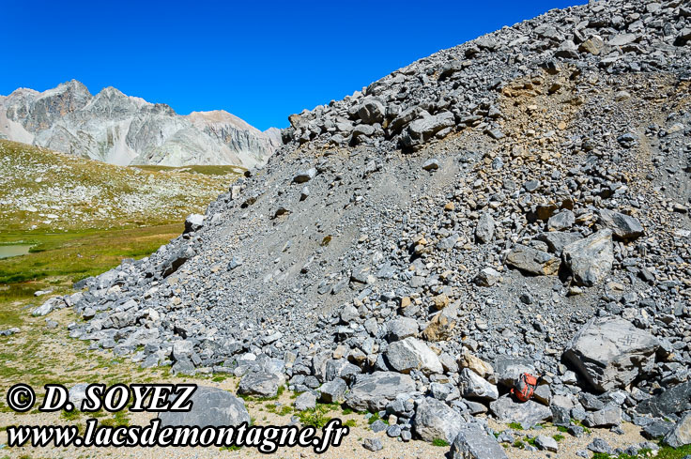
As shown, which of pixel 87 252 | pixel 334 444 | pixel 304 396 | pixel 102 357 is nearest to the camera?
pixel 334 444

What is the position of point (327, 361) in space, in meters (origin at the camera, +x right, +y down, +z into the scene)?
(-0.75, 5.41, 15.33)

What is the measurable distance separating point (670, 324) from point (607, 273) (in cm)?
260

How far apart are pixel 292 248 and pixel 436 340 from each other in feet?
38.9

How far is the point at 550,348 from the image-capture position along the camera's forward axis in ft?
45.4

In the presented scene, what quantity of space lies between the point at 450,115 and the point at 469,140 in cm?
255

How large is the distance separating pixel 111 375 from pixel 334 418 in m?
11.1

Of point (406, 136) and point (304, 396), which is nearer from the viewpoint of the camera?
point (304, 396)

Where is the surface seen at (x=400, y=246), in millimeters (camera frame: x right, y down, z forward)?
(2868, 883, 19578)

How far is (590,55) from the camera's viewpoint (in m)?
24.5

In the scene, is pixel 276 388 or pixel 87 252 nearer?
pixel 276 388

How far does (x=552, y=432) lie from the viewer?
37.4 feet

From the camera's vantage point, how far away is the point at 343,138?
2992 cm

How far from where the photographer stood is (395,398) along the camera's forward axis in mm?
13031

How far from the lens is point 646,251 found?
1501cm

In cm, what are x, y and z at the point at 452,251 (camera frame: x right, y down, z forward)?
(513, 104, 1805)

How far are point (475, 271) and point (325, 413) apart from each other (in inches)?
349

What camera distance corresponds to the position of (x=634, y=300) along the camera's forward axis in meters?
14.0

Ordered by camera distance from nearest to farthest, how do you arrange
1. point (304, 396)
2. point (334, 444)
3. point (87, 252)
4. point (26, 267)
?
point (334, 444), point (304, 396), point (26, 267), point (87, 252)

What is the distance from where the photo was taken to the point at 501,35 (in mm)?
30547

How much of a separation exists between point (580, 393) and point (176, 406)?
44.5 ft

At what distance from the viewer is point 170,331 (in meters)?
21.4

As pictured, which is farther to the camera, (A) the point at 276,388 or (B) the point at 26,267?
(B) the point at 26,267
